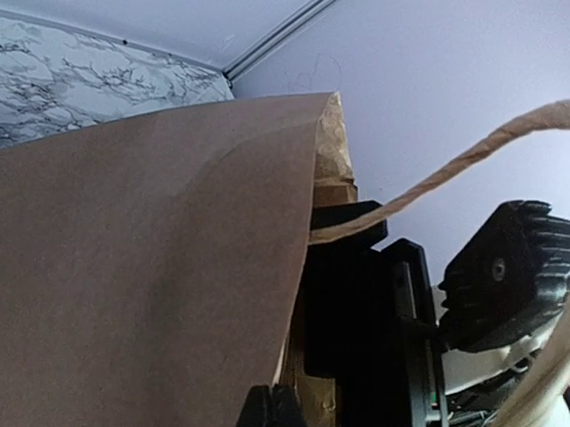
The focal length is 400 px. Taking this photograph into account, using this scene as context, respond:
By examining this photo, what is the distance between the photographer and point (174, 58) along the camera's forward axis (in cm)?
78.7

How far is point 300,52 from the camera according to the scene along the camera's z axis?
0.919 m

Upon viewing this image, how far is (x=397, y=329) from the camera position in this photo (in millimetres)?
156

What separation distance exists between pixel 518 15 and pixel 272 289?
0.870 meters

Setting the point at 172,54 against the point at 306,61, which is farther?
the point at 306,61

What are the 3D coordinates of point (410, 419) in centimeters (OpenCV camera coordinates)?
(4.8, 7.8, 13.3)

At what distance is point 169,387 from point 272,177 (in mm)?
68

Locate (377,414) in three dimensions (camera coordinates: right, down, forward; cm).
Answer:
(3.9, 8.4, 15.0)

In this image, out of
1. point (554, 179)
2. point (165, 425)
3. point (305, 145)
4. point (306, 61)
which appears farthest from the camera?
point (306, 61)

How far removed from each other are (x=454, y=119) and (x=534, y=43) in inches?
9.69

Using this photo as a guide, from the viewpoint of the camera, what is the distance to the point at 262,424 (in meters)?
0.075

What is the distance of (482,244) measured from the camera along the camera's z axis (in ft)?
0.420

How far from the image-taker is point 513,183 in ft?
2.353

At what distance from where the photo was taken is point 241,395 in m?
0.095

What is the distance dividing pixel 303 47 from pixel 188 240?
0.893 metres

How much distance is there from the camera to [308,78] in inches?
36.00

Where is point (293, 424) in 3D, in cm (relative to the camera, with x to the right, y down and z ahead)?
(0.2, 4.4, 7.5)

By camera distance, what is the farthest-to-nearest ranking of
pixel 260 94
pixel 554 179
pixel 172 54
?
pixel 260 94, pixel 172 54, pixel 554 179

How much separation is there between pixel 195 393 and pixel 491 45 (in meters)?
0.860

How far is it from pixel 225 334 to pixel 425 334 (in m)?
0.096

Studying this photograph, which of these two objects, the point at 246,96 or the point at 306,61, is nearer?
the point at 306,61

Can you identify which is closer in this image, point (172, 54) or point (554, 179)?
point (554, 179)

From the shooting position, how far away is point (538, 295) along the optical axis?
9.6 centimetres
